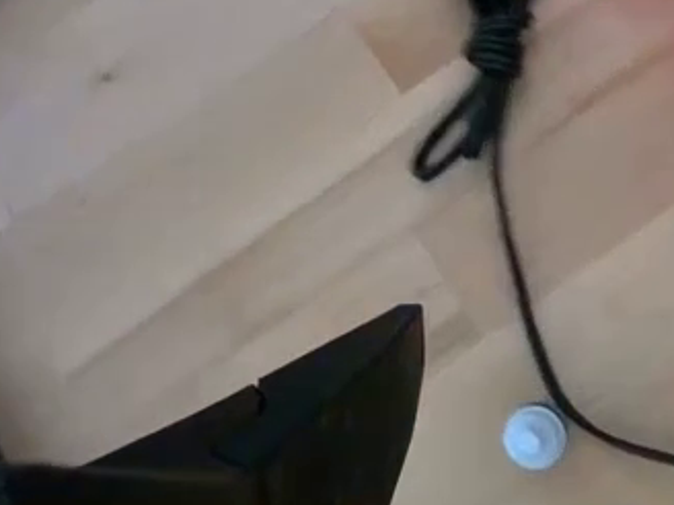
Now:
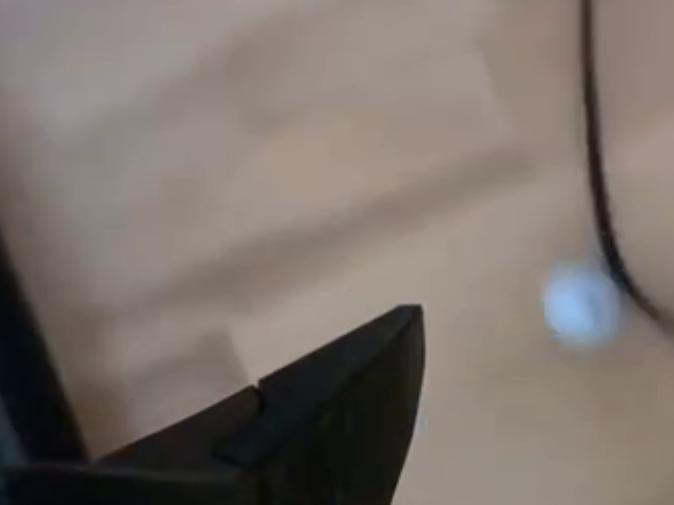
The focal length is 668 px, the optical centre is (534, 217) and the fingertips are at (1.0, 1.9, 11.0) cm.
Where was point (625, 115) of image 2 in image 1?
[546, 275]
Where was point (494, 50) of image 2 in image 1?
[431, 238]
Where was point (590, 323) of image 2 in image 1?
[546, 453]
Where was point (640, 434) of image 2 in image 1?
out of view
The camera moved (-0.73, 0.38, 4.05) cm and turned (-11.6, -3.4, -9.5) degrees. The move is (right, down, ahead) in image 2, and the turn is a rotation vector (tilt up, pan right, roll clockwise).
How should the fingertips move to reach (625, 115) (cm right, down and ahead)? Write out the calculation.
Match in image 1: (546, 275)
Lens distortion: small
With the camera's turn undone = (546, 275) rotated by (11.6, 3.4, 9.5) degrees = (587, 144)
Shift in x = 587 − 625 = -38 px
Pixels from centre = 587 − 534 = 53 px
Depth = (focal length × move right − pixels from centre × move ahead) ÷ shift = (668 × (-0.73) − 53 × 4.05) ÷ (-38) = (-487.64 − 214.65) ÷ (-38) = -702.29 ÷ (-38) = 18.5 cm
Right of the camera = (x − centre x) × depth ÷ focal length = (625 − 534) × 18.5 ÷ 668 = 2.5 cm
Down from the camera = (y − centre y) × depth ÷ focal length = (115 − 217) × 18.5 ÷ 668 = -2.8 cm
From the fingertips = (right, down, depth) − fingertips = (2.5, -2.8, 18.5) − (1.0, 1.9, 11.0) = (1.5, -4.7, 7.5) cm
Between the fingers? no
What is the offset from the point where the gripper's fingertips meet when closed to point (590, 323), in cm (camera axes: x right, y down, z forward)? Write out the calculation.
Match in image 1: (546, 453)
Lens distortion: small
With the camera's turn undone = (546, 453) rotated by (11.6, 3.4, 9.5) degrees = (558, 312)
Shift in x = 558 − 590 = -32 px
Pixels from centre = 558 − 534 = 24 px
Depth = (focal length × move right − pixels from centre × move ahead) ÷ shift = (668 × (-0.73) − 24 × 4.05) ÷ (-32) = (-487.64 − 97.2) ÷ (-32) = -584.84 ÷ (-32) = 18.3 cm
Right of the camera = (x − centre x) × depth ÷ focal length = (590 − 534) × 18.3 ÷ 668 = 1.5 cm
Down from the camera = (y − centre y) × depth ÷ focal length = (323 − 217) × 18.3 ÷ 668 = 2.9 cm
From the fingertips = (right, down, depth) − fingertips = (1.5, 2.9, 18.3) − (1.0, 1.9, 11.0) = (0.5, 1.0, 7.3) cm
Between the fingers? no
